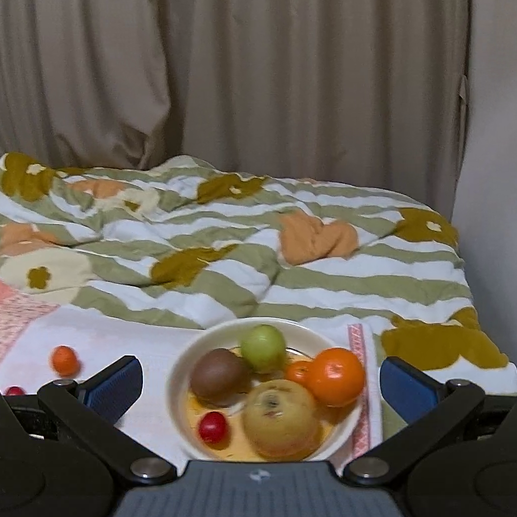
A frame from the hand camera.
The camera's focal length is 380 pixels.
If someone who confuses left with right were asked to point at the object on the left here, which would they point at, the large orange at (334, 375) or the red cherry tomato at (212, 427)? Answer: the large orange
Is it accurate to tell a viewer of this photo that the large orange at (334, 375) sits on the left side of the red cherry tomato at (212, 427)? Answer: no
Reading the photo as a north-up map, which of the green round fruit at (262, 348) or the red cherry tomato at (212, 427) would you reach first when walking in from its northern edge? Answer: the green round fruit
Is the statement that the large orange at (334, 375) outsizes the red cherry tomato at (212, 427) in real life untrue? Answer: no
